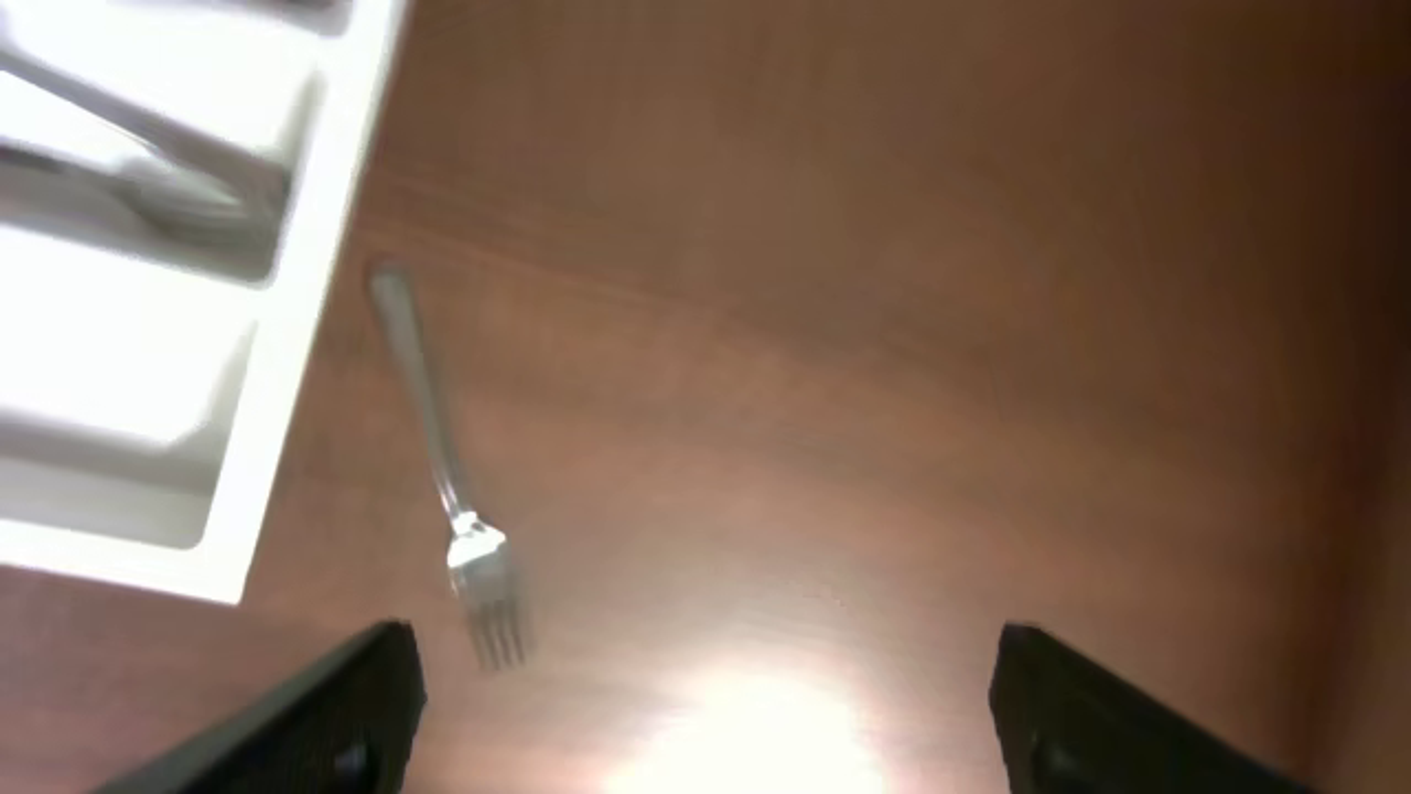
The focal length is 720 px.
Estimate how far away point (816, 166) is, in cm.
37.6
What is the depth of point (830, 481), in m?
0.385
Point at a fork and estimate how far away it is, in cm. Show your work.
Position in the image: (477, 552)
Edges: (396, 263), (507, 667)
Apparent span = √((507 − 396)² + (667 − 263)²) = 419 px
Actual span ≈ 20.0 cm
Distance = focal length × actual span ÷ apparent span = 720 × 20.0 ÷ 419 = 34.4 cm
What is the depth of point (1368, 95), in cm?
46.5
